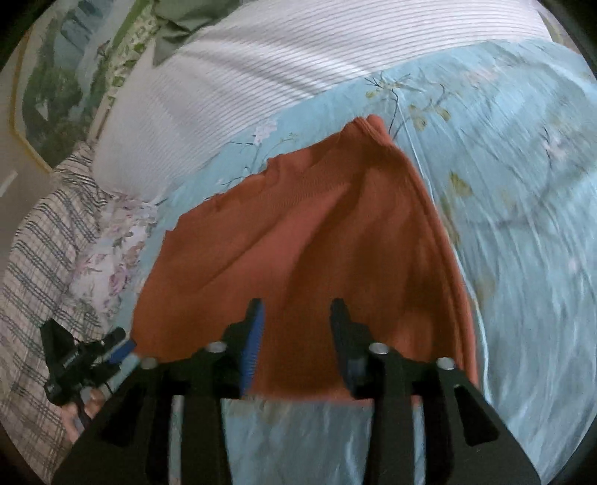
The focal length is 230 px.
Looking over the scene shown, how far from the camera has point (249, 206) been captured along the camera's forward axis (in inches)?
11.76

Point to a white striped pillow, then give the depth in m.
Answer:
[261,67], 0.329 m

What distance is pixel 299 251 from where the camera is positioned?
0.665 feet

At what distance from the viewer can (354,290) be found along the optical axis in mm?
140

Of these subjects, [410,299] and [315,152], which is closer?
[410,299]

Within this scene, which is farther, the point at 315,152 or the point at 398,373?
the point at 315,152

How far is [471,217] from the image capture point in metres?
0.126

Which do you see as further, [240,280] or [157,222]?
[157,222]

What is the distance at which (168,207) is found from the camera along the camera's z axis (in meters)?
0.560

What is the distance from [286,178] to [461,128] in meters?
0.217

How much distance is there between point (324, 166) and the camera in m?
0.246

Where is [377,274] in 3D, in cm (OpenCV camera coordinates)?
(4.9, 1.7, 13.3)

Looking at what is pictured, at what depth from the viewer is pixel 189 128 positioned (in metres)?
0.434

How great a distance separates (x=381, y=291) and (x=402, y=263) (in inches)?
0.80

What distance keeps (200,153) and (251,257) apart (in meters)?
0.405

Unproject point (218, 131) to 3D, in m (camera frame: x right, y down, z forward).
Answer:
(-0.172, -0.253, 0.443)

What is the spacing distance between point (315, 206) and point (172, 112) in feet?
1.430

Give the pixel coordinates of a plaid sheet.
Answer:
(37, 261)

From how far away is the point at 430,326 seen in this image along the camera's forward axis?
0.096m
